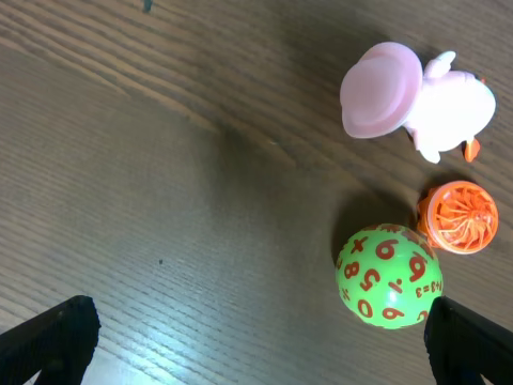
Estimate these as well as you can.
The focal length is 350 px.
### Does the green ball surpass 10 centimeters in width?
nope

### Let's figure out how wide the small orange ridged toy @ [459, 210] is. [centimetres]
5.4

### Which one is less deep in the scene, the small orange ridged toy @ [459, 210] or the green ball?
green ball

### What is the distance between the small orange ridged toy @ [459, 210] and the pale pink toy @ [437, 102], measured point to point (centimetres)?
7.7

